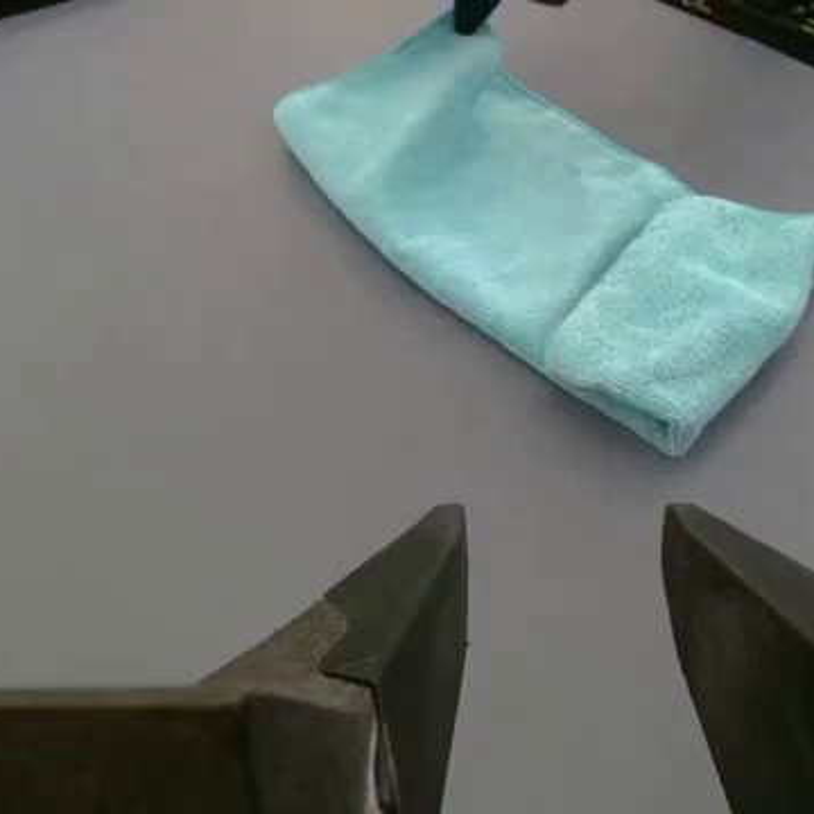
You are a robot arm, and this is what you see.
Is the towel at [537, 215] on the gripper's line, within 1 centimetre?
no

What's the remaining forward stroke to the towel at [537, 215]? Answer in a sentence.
Along where the gripper points, the separation between its tips and the towel at [537, 215] is 301 millimetres.

